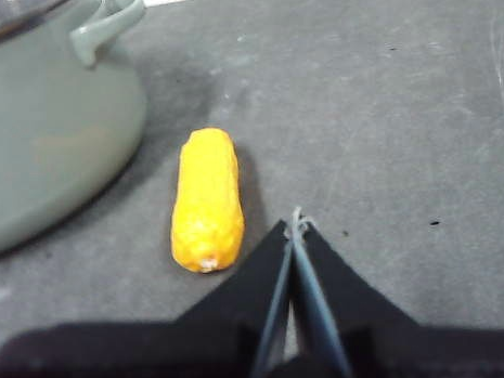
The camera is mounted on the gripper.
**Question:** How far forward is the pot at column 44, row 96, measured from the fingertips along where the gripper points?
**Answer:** 7.1 in

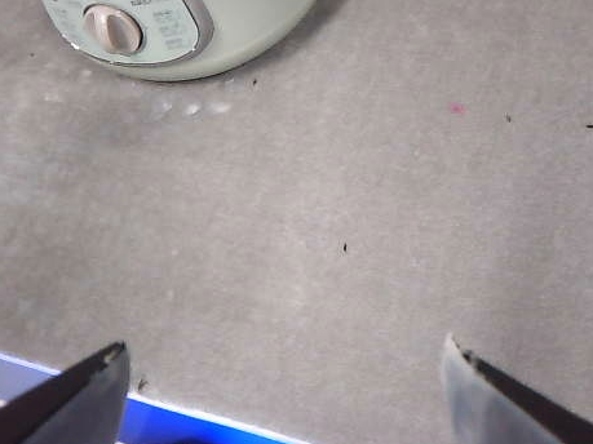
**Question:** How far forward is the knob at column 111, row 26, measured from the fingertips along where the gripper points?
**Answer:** 12.2 in

